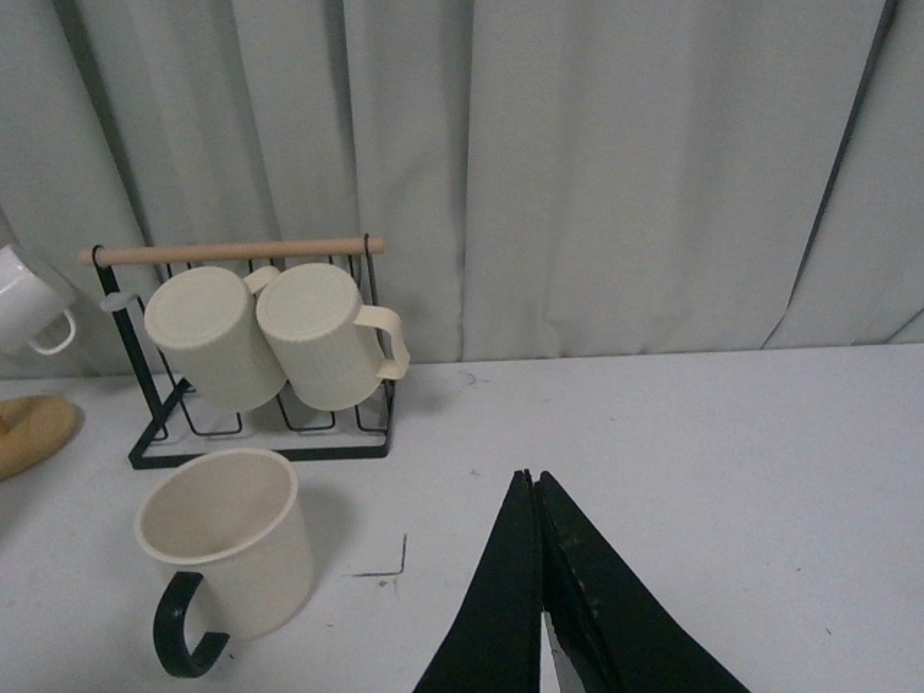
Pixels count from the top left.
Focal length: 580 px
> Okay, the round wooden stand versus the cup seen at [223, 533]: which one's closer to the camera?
The cup
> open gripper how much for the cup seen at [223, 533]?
8.4 cm
